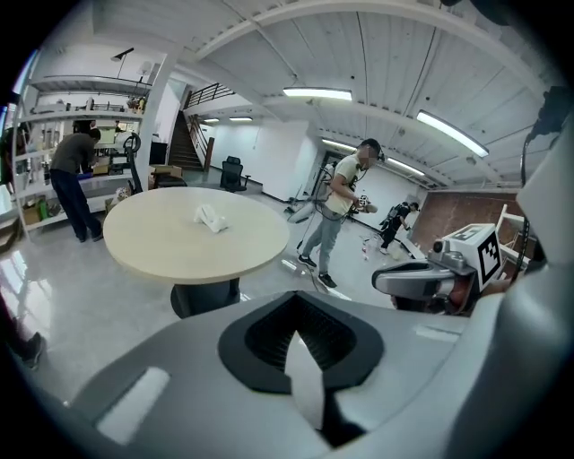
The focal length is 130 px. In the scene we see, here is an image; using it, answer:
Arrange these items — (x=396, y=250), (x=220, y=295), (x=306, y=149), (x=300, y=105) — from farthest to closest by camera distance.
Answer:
(x=306, y=149) > (x=396, y=250) > (x=300, y=105) > (x=220, y=295)

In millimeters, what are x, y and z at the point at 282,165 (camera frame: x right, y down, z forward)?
(-339, -2286, 4584)

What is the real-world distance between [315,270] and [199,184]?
3783 mm

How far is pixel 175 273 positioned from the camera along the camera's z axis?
0.980ft

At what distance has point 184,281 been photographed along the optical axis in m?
0.30

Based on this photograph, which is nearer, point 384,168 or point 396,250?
point 396,250

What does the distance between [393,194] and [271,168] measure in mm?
5108

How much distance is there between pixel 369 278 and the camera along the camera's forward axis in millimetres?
2004

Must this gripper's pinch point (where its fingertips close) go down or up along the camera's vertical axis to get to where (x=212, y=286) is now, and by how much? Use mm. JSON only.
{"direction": "down", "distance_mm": 467}

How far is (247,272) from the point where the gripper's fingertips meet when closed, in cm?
37.3

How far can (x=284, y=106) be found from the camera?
3.10 meters

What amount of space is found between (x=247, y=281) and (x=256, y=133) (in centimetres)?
555.0

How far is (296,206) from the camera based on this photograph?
16.011ft

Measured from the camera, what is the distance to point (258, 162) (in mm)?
4907

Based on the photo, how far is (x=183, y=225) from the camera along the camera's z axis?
0.51 meters

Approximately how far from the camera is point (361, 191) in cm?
539.1

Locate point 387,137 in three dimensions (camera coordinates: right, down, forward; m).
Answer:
(2.649, -2.525, 2.846)

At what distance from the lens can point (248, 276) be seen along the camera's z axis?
4.456 feet

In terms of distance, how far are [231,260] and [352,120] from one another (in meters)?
4.22

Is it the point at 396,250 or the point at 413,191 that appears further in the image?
the point at 413,191

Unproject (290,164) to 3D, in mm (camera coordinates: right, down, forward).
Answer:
(-49, -2261, 4469)

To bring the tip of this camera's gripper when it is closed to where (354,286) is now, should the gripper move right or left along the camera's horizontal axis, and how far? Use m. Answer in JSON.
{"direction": "right", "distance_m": 0.883}

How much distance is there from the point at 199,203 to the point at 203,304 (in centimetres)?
78.7

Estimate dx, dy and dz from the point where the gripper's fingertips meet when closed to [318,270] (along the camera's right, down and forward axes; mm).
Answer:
(375, 527, 1732)

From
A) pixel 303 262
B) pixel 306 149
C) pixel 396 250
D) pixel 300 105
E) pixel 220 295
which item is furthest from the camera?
pixel 306 149

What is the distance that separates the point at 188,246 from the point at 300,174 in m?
5.13
